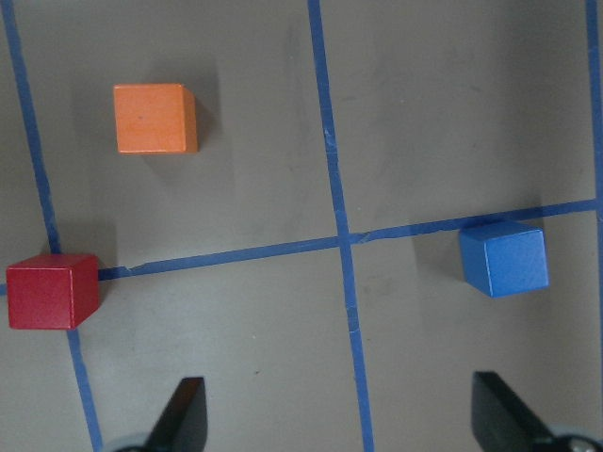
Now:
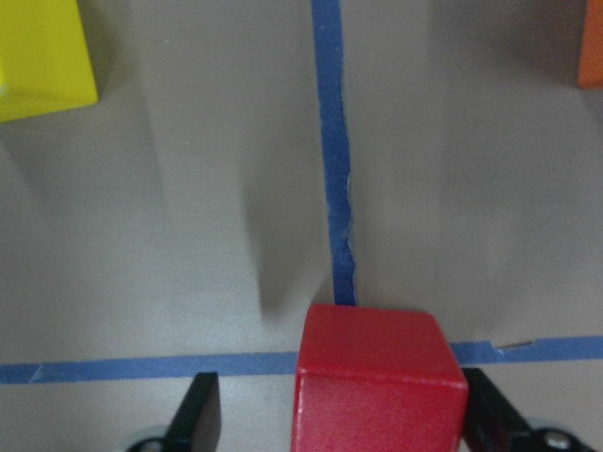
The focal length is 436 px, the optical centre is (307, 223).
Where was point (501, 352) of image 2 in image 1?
[131, 271]
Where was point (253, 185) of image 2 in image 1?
[7, 201]
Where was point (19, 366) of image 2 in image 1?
out of view
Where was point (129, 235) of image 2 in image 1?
out of view
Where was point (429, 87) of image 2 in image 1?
[80, 155]
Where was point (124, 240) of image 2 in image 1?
out of view
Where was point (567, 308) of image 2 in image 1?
[156, 248]
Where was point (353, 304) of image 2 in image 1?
[61, 254]
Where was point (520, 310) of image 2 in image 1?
[136, 250]
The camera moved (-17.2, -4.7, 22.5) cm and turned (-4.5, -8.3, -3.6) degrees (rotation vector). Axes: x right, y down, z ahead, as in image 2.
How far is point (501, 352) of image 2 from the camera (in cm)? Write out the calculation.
Same point in image 1: (131, 271)
Lens distortion: small
Without the rotation = (131, 271) rotated by (4.5, 8.3, 3.6) degrees = (200, 226)
Shift in x = 200 - 501 = -301 px
Pixels from centre = 200 - 307 = -107 px
Depth = (focal length * move right - pixels from centre * move ahead) / shift = (436 * (-17.2) - (-107) * 22.5) / (-301) = (-7499.2 - (-2407.5)) / (-301) = -5091.7 / (-301) = 16.9 cm
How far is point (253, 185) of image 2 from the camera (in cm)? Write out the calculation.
Same point in image 1: (7, 201)
Lens distortion: small
Without the rotation = (7, 201) rotated by (4.5, 8.3, 3.6) degrees = (93, 154)
Shift in x = 93 - 253 = -160 px
Pixels from centre = 93 - 307 = -214 px
Depth = (focal length * move right - pixels from centre * move ahead) / shift = (436 * (-17.2) - (-214) * 22.5) / (-160) = (-7499.2 - (-4815)) / (-160) = -2684.2 / (-160) = 16.8 cm
